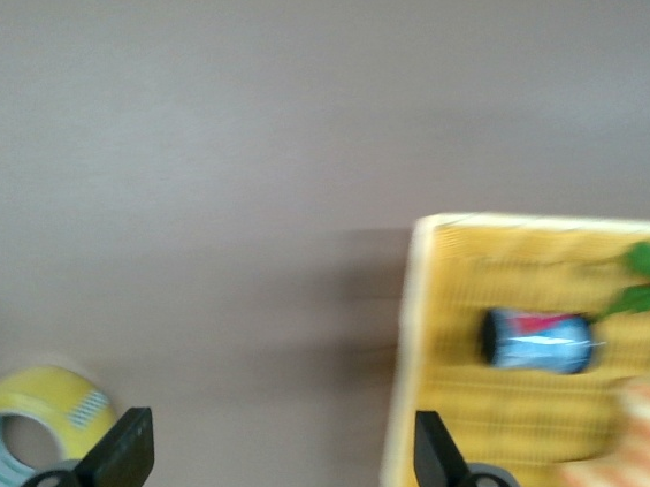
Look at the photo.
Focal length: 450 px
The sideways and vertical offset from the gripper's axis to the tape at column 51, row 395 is 19 centimeters left and 6 centimeters down.
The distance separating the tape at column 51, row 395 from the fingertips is 26 centimeters.
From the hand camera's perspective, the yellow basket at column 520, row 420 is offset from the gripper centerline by 11 centimeters down.
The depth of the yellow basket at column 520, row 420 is 39 centimeters.
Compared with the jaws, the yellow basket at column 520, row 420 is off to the right.
